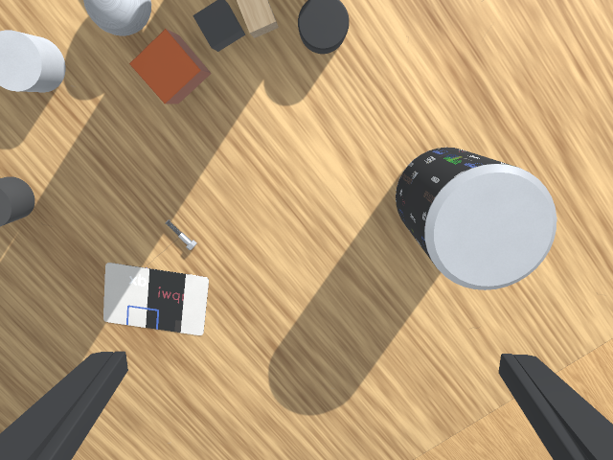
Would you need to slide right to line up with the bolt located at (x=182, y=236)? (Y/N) N.
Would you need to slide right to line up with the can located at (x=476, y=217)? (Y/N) Y.
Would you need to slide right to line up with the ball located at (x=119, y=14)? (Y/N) N.
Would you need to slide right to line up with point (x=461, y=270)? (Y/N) Y.
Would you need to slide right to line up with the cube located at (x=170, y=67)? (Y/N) N.
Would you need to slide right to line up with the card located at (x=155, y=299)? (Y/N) N.
